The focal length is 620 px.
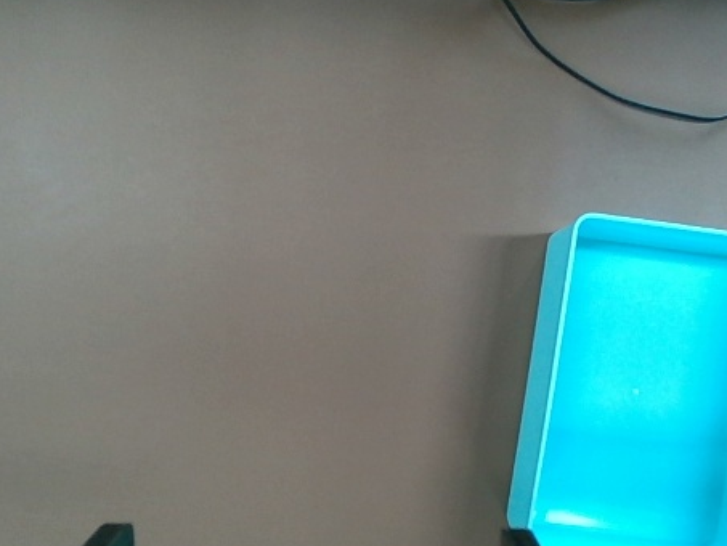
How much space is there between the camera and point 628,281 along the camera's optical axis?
24.34 inches

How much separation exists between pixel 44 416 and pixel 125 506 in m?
0.123

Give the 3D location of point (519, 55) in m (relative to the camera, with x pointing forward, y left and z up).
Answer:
(0.617, -0.151, 0.211)

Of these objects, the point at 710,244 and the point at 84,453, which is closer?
the point at 710,244

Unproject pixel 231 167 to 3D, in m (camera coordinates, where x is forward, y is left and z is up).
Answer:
(0.616, 0.129, 0.102)

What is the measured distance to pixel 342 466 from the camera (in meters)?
0.619

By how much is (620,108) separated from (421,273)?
25.3cm

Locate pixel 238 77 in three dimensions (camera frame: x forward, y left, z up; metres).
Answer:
(0.615, 0.122, 0.188)

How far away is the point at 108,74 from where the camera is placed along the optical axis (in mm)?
614

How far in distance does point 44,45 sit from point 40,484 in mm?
436

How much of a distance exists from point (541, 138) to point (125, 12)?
422 millimetres

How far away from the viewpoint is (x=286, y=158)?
2.022 ft

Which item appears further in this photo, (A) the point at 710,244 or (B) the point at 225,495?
(B) the point at 225,495

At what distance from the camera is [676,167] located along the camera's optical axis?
62.0 centimetres

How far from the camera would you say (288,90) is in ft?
2.020

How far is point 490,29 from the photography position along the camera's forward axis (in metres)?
0.617

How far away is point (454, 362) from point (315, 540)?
23.2 cm

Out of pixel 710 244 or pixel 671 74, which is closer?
pixel 710 244

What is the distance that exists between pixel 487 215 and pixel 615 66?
0.627ft

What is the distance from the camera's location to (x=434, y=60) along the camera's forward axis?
617mm

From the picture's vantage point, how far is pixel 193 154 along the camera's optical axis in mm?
615
